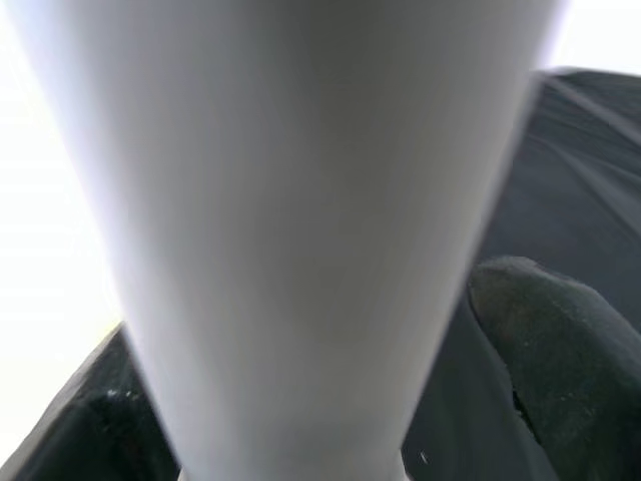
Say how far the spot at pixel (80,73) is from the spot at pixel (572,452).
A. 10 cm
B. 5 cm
A. 10 cm
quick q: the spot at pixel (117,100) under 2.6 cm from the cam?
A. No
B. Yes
A. No
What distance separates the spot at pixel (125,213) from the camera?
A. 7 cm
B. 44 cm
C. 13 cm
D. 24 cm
A. 7 cm
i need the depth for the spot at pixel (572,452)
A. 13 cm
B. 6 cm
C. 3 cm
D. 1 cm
B. 6 cm
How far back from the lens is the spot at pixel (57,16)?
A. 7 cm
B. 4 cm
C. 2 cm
A. 7 cm
